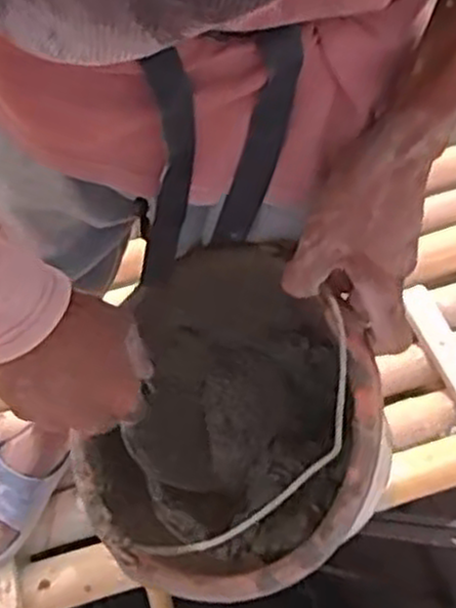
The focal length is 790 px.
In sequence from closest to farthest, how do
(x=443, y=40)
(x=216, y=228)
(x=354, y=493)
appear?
1. (x=443, y=40)
2. (x=354, y=493)
3. (x=216, y=228)

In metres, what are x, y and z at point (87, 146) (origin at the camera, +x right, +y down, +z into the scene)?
(-0.087, -0.098, 0.474)

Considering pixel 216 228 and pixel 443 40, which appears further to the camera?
pixel 216 228

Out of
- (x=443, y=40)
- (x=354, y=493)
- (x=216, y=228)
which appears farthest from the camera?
(x=216, y=228)

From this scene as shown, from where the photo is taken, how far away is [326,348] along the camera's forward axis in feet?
1.965

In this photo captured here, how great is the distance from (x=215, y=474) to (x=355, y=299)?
0.181 meters

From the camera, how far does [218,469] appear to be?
0.611m

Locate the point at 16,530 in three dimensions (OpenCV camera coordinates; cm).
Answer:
(-28.5, 30.2, 104.5)

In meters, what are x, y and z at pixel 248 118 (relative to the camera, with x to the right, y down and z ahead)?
(0.011, -0.112, 0.470)

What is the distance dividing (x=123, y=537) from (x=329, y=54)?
0.344 metres

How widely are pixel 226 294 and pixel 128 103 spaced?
225 millimetres

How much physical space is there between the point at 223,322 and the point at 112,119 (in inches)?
9.17

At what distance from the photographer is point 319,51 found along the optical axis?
1.458ft

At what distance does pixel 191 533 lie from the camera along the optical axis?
585mm

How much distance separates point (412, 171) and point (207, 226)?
171 mm

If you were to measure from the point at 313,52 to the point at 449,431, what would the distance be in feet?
2.993

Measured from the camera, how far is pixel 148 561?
1.738 ft

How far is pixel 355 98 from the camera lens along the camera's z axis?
0.467 m

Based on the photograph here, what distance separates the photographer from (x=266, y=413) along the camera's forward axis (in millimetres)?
614

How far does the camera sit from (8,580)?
1045 millimetres

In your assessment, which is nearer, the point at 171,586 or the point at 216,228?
the point at 171,586

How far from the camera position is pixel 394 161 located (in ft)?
1.496
